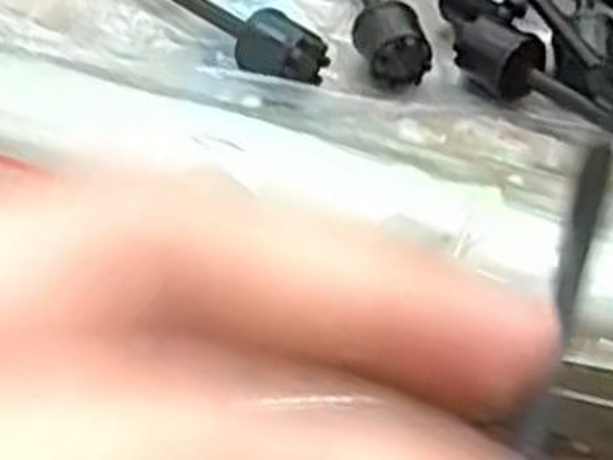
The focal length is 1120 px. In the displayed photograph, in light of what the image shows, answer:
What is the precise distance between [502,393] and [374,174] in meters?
0.09

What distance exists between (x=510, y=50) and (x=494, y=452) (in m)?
0.15

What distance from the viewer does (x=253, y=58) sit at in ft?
0.78

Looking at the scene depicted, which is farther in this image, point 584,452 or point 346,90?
point 584,452

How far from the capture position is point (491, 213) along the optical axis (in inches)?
7.94

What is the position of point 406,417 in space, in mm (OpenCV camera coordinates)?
(9, 17, 100)

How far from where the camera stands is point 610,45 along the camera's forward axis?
0.823 ft

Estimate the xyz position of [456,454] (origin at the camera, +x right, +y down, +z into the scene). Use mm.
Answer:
(14, 20, 101)

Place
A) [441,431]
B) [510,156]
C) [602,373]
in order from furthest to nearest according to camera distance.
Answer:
[510,156] → [602,373] → [441,431]

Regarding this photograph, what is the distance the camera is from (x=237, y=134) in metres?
0.21

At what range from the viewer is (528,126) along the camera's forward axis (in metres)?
0.25

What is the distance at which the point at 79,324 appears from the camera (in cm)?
8.7

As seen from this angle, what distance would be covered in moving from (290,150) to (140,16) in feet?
0.22

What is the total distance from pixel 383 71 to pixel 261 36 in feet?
0.09

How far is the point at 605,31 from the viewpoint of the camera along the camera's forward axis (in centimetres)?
25.1

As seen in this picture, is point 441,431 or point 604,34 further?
point 604,34

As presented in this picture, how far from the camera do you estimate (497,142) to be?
0.24 meters

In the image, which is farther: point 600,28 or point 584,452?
point 584,452

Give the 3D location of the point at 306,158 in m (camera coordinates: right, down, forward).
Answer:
(0.000, -0.013, 0.211)

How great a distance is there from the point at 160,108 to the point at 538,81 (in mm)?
86

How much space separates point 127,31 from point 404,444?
177 mm

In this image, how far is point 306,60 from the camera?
237 mm

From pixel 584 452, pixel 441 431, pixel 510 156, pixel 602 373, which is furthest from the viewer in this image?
pixel 584 452
